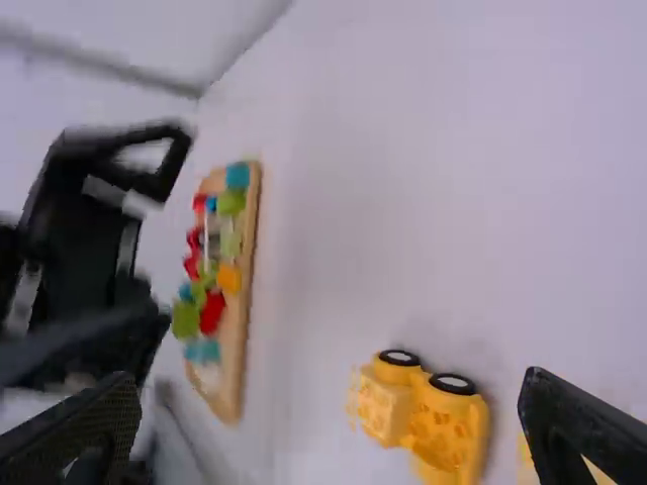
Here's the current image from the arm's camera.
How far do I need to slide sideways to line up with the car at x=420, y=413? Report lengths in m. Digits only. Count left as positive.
-0.058
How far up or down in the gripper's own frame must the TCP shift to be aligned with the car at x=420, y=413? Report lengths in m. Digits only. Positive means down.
0.129
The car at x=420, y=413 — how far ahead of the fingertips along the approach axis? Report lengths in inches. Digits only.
4.2
